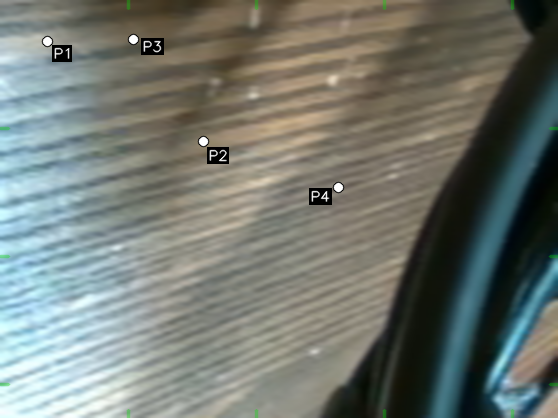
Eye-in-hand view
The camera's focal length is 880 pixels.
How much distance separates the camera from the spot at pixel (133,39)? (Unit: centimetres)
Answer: 10.7
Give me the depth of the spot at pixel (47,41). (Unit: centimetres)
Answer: 10.2
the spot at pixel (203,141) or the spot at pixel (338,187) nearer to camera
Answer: spot at pixel (203,141)
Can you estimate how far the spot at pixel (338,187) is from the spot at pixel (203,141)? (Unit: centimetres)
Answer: 3.1
